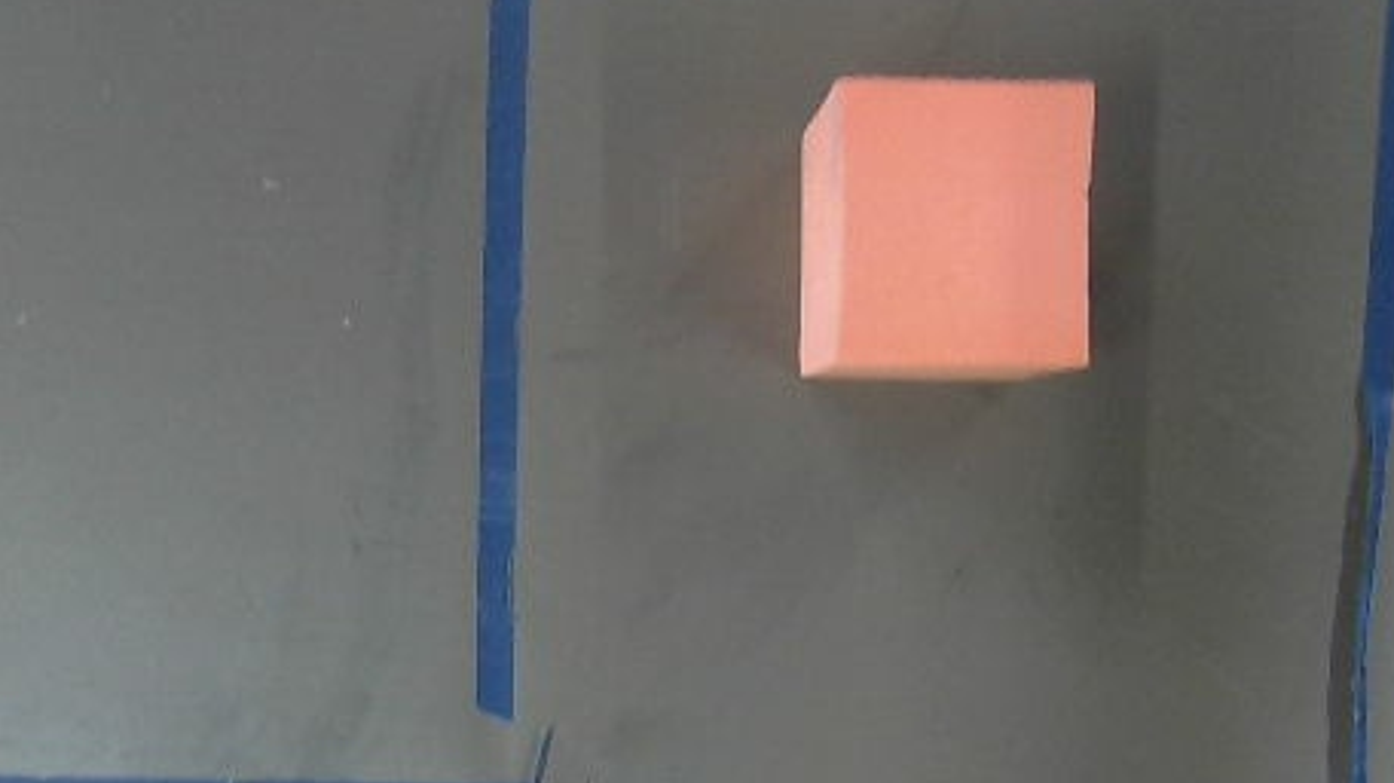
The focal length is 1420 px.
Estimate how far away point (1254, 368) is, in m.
0.381
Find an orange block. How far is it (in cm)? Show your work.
Location: (940, 181)
Edge pixels: (944, 377), (949, 80)
Apparent size = sqrt((949 - 944)**2 + (377 - 80)**2) = 297 px
True size ~ 6.4 cm
Distance = focal length * true size / apparent size = 1420 * 6.4 / 297 = 30.6 cm
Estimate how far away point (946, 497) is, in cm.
38.0
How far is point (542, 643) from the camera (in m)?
0.378
